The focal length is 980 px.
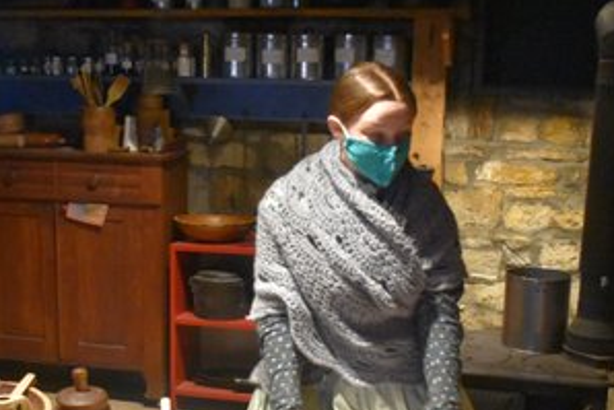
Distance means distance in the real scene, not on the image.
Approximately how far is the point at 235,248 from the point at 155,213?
38 centimetres

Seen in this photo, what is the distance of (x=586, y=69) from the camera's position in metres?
3.95

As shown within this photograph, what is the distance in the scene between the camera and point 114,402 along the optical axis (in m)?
4.12

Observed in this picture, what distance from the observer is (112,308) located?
4063mm

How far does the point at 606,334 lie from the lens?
3071 mm

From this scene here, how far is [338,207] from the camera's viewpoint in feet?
6.71

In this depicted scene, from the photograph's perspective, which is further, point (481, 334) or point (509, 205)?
point (509, 205)

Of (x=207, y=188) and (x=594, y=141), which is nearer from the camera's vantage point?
(x=594, y=141)

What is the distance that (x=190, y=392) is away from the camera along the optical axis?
397 cm

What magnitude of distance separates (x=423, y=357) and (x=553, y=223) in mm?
2090

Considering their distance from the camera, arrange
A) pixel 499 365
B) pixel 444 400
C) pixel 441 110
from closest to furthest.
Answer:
pixel 444 400
pixel 499 365
pixel 441 110

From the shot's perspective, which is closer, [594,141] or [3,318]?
[594,141]

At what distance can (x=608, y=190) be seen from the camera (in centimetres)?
309

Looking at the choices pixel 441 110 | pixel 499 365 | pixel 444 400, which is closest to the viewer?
pixel 444 400

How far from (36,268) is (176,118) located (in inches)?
35.3

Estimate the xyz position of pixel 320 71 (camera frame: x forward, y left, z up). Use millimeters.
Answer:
(4005, -53, 536)

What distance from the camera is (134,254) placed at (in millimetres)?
4020

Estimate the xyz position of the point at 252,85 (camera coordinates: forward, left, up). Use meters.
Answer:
(4.27, 0.24, 0.51)

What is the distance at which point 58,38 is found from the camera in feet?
14.7

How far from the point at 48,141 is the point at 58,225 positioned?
38 centimetres

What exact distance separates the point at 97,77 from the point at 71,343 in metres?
1.14

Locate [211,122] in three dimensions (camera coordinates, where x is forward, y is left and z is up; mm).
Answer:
(4318, 419, 357)

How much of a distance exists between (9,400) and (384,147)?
935 mm
